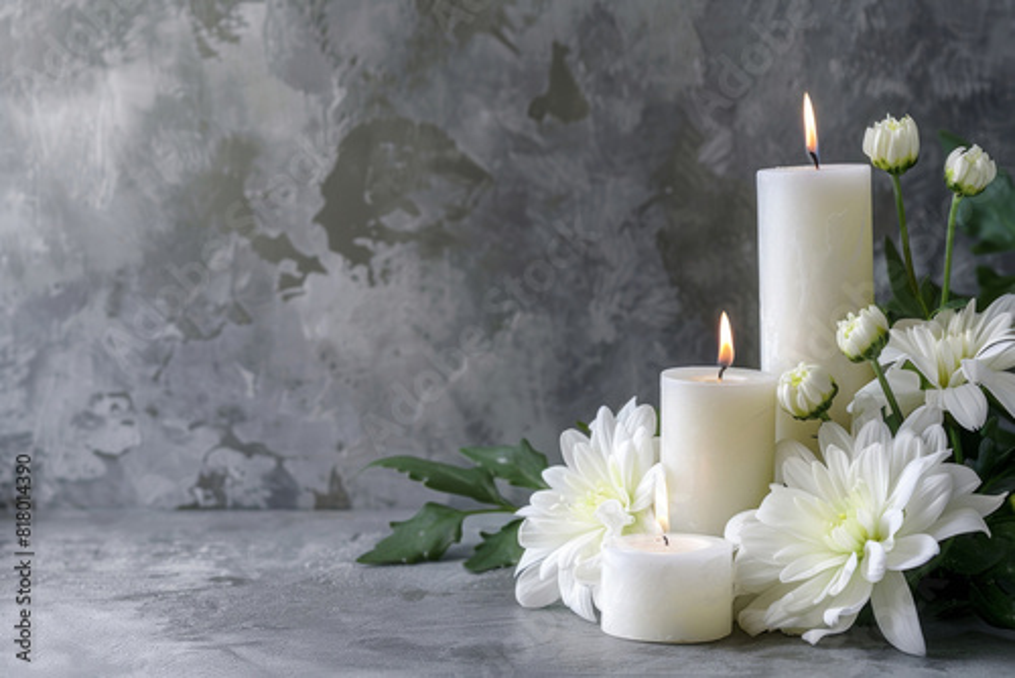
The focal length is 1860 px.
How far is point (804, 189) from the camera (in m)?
1.038
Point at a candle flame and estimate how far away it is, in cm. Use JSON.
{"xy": [810, 128], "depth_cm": 106.4}
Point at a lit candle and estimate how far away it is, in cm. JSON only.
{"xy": [815, 270], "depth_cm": 104.5}
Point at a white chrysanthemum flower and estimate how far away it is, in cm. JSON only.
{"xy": [853, 530], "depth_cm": 98.3}
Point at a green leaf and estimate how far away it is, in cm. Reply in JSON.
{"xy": [447, 478], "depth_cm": 118.5}
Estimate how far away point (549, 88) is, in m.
1.293
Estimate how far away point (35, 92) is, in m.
1.331
